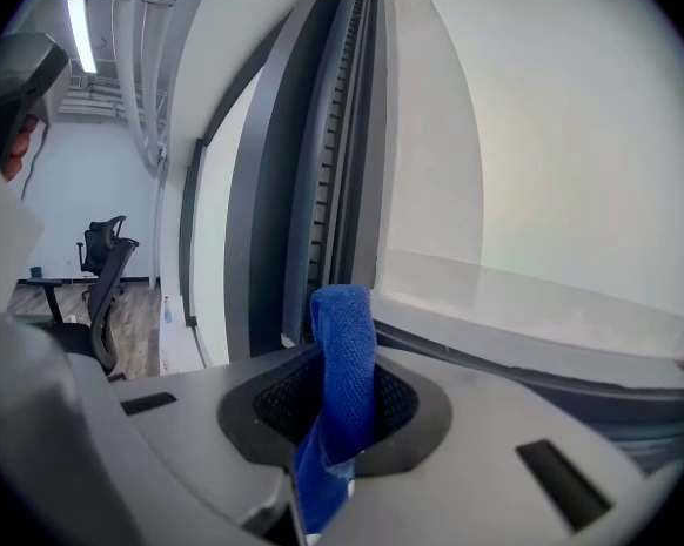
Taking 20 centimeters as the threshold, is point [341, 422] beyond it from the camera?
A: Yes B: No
B
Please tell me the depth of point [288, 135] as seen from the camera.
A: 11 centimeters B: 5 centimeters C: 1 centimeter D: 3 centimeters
A
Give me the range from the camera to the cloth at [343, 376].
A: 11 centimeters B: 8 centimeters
B
